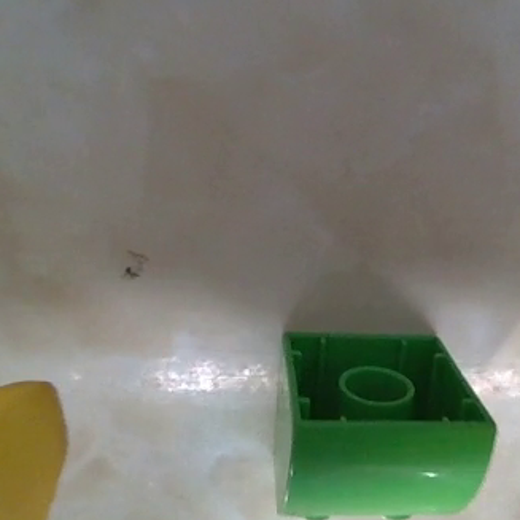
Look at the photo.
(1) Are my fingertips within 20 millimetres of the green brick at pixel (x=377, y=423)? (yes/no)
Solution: yes
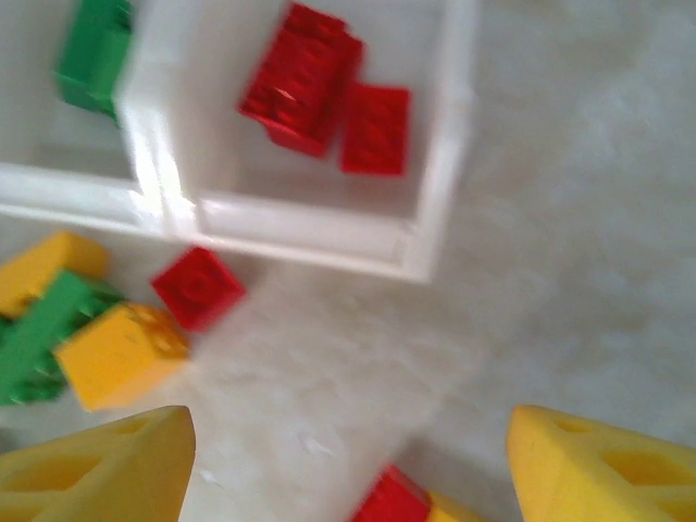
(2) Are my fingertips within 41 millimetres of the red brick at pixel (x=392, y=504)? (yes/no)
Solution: no
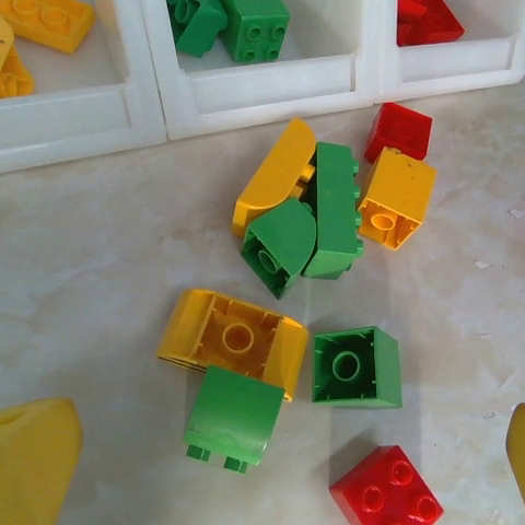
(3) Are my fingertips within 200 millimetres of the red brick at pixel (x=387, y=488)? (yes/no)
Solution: yes
